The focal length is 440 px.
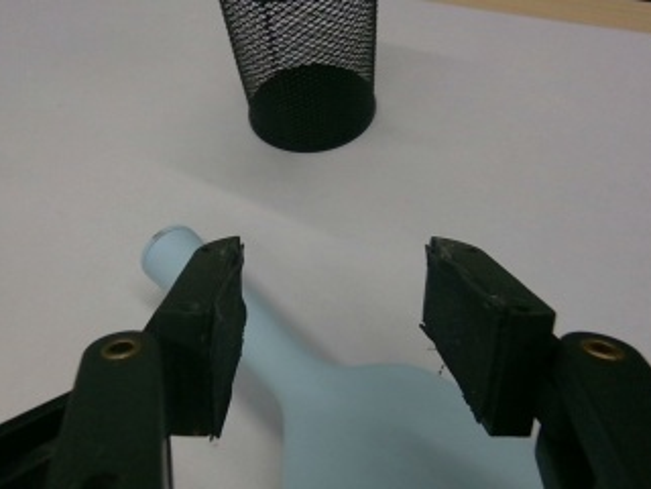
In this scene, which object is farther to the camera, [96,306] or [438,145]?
[438,145]

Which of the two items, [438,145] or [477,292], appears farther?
[438,145]

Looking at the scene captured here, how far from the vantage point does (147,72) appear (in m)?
0.333

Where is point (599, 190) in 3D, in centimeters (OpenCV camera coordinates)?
(14.3, -2.8, 24.1)

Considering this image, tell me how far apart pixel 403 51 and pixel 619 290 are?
214mm

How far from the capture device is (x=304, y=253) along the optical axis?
0.227m

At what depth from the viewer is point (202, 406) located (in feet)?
0.235

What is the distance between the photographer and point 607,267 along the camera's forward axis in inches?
8.42

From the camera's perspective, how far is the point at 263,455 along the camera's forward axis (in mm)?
173

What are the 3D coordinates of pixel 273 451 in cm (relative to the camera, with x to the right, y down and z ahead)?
(-2.1, 8.2, 17.4)

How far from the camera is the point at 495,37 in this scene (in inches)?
12.87

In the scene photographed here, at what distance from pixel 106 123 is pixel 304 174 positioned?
0.501 feet

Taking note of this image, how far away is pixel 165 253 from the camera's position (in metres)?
0.194

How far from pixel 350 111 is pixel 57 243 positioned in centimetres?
18.3

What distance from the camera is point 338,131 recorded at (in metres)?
0.262

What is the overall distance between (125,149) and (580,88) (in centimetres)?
29.5

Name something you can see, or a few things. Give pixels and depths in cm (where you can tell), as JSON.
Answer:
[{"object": "black mesh cup", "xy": [306, 72]}, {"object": "brush", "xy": [357, 418], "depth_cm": 14.5}]

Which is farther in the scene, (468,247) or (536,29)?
(536,29)
